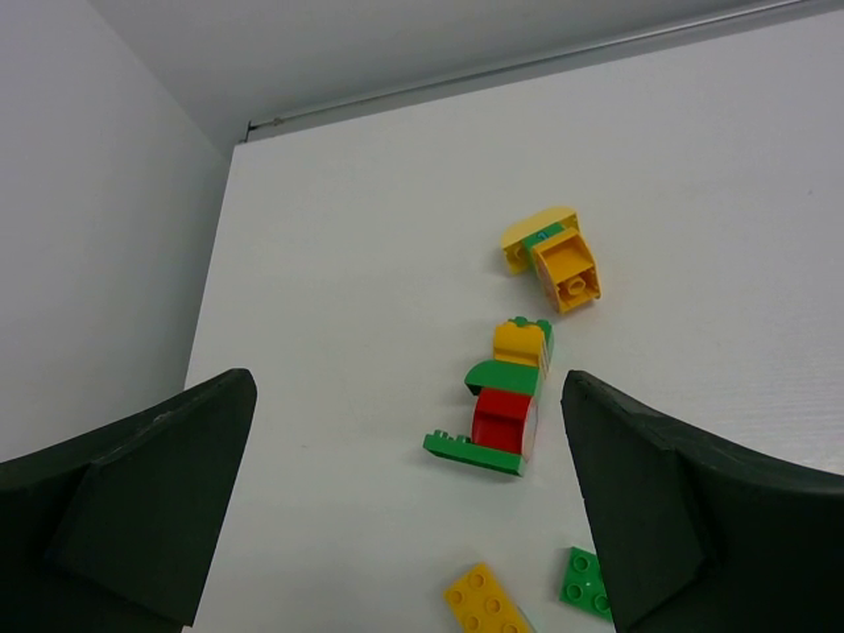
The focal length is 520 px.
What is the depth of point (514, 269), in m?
0.420
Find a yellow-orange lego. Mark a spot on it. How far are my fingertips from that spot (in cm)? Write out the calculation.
Where the fingertips would meet: at (405, 379), depth ≈ 14.9 cm
Yellow-orange lego: at (517, 343), depth ≈ 33.2 cm
Forward = object depth - fingertip depth = 33.2 - 14.9 = 18.3 cm
Right of the fingertips ≈ 6.5 cm
Down from the fingertips ≈ -0.3 cm
Distance = sqrt(forward^2 + right^2 + down^2) = sqrt(18.3^2 + 6.5^2 + (-0.3)^2) = 19.4 cm
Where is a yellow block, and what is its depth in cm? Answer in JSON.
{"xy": [482, 605], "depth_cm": 30.2}
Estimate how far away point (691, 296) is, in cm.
37.5
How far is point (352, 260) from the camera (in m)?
0.474
